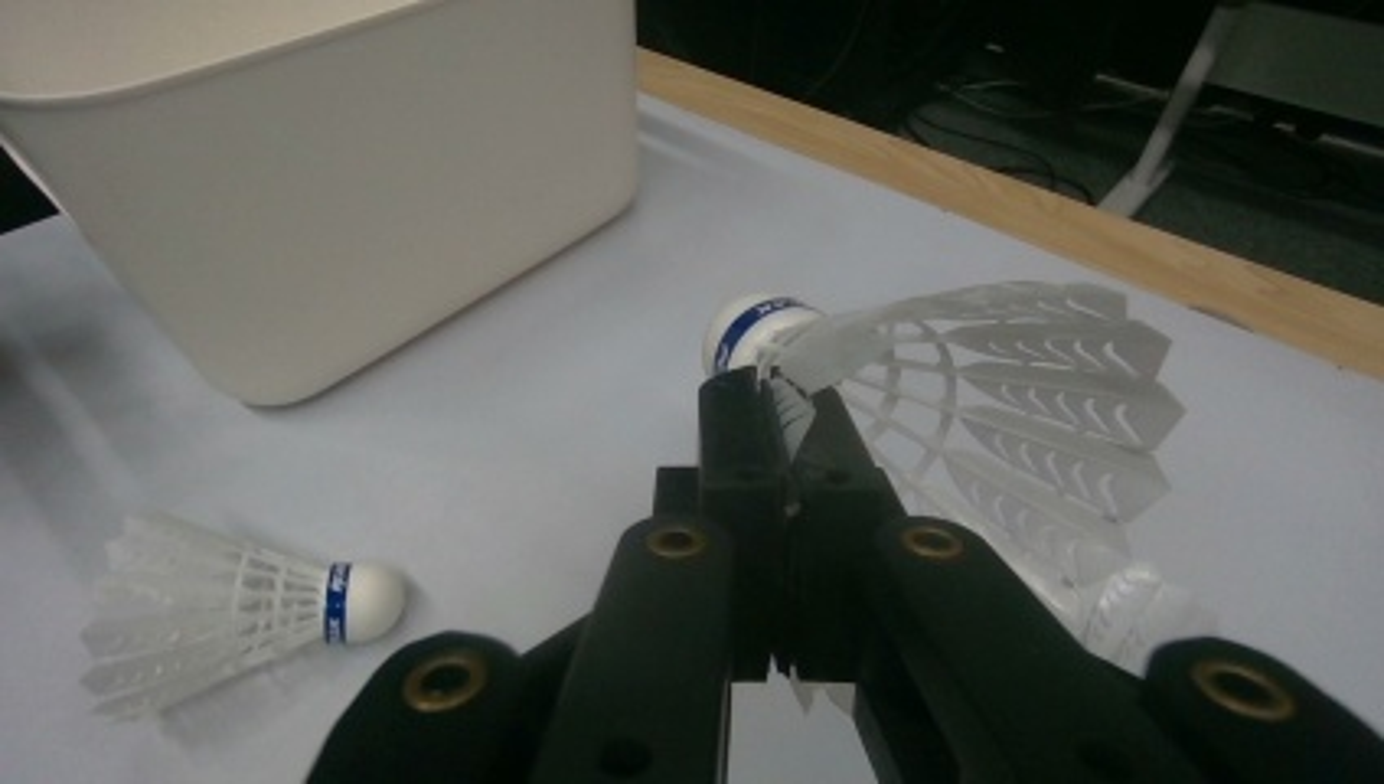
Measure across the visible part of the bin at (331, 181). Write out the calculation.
True size ~ 24.2 cm
Opposite edges: (57, 204), (628, 204)
Size in pixels = 628 - 57 = 571 px
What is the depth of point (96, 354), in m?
0.337
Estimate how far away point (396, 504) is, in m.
0.281
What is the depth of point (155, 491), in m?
0.284
